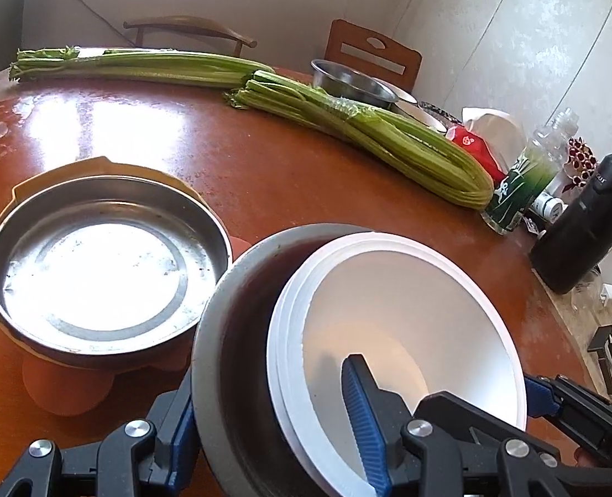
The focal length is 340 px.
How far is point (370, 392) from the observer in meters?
0.094

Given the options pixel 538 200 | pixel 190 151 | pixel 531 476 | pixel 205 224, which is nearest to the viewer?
pixel 531 476

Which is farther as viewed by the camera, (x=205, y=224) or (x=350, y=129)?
(x=350, y=129)

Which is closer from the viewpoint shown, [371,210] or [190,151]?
[190,151]

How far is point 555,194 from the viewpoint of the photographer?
707mm

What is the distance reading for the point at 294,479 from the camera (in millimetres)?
78

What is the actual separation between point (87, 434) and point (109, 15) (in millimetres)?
1340

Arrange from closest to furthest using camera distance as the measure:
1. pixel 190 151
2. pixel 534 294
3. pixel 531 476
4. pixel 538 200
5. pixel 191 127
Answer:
pixel 531 476, pixel 190 151, pixel 191 127, pixel 534 294, pixel 538 200

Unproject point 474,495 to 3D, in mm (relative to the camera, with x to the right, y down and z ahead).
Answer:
(46, 62, 63)

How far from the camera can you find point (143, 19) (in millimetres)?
919

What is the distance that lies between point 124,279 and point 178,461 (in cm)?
13.0

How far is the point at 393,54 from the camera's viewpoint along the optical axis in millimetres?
1171

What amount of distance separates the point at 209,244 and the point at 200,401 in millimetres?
130

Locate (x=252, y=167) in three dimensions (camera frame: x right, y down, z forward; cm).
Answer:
(-5.4, -8.4, 34.1)

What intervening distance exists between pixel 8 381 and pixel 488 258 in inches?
19.67

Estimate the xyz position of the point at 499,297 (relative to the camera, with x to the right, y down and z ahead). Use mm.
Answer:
(231, 53, 355)

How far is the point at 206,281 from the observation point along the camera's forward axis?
18.6cm

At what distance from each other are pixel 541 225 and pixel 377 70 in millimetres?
895

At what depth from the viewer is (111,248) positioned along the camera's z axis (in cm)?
18.1

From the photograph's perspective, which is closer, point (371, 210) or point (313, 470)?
point (313, 470)

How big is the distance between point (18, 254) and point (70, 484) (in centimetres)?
14.9

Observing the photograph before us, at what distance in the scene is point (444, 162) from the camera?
0.442 m

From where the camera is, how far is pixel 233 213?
0.922 ft
